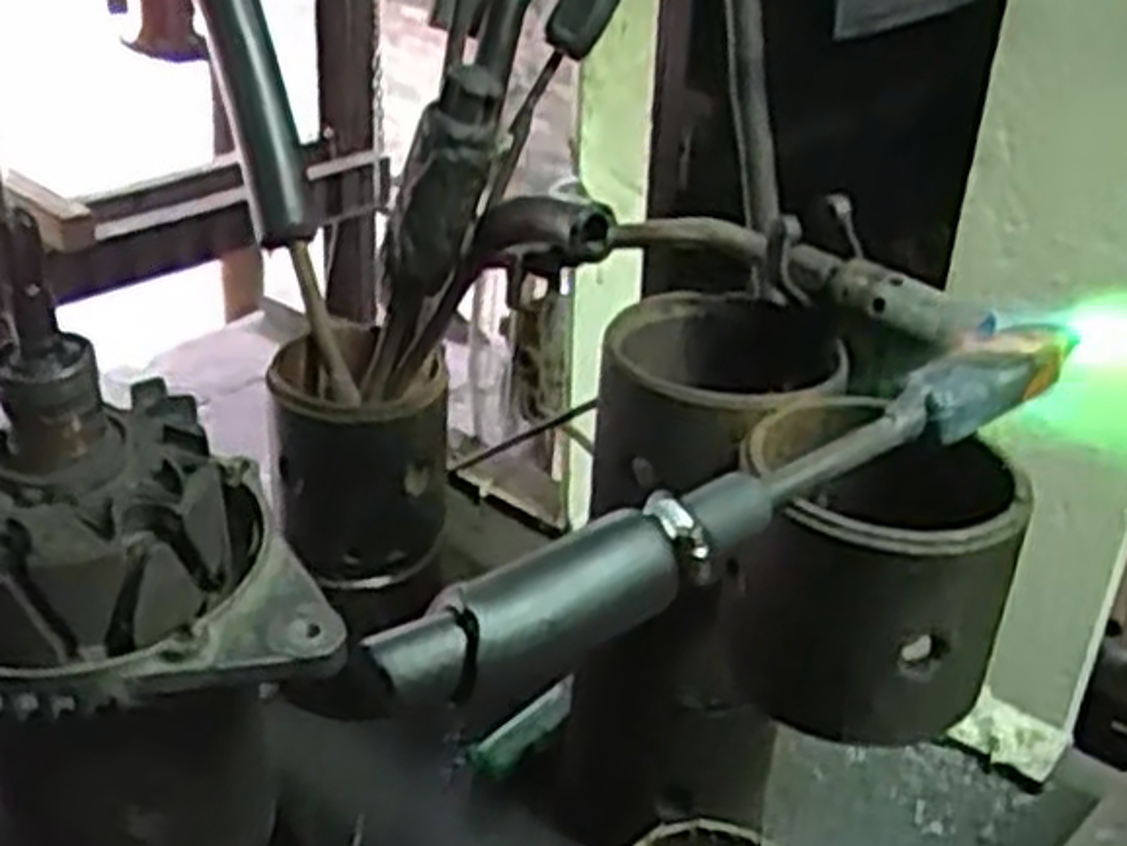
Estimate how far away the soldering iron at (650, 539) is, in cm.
37.8
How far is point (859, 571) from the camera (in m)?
0.384
